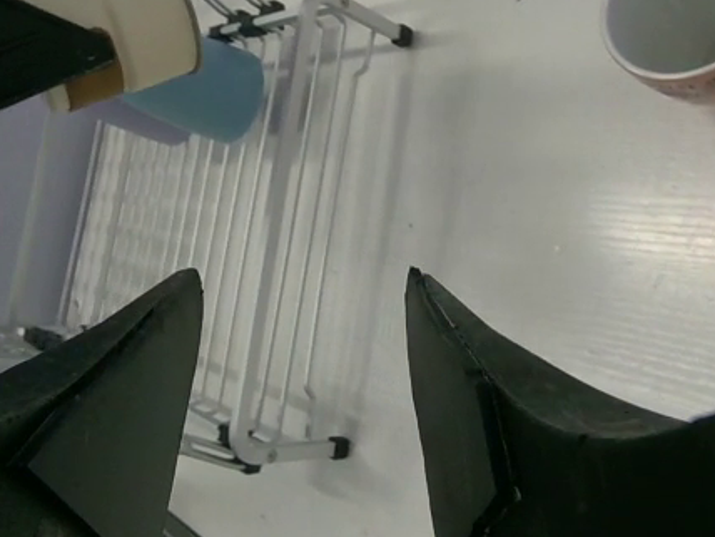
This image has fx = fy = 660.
Q1. If they were exactly equal in size, which would fill less of the frame: the salmon-pink mug or the light blue cup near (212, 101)?
A. the light blue cup B. the salmon-pink mug
A1. A

Q2. Hauling the light blue cup over to the salmon-pink mug, which side of the light blue cup is the trailing side, left or right?
A. right B. left
A2. B

Q3. Counting pixel columns from the left edge, does the salmon-pink mug sit in a lower-numbered column than the light blue cup?
A. yes B. no
A3. B

Q4. Suppose a depth-based mist overlay is applied to the picture. Which of the light blue cup or the salmon-pink mug would be hidden more by the mist?
A. the salmon-pink mug B. the light blue cup
A4. B

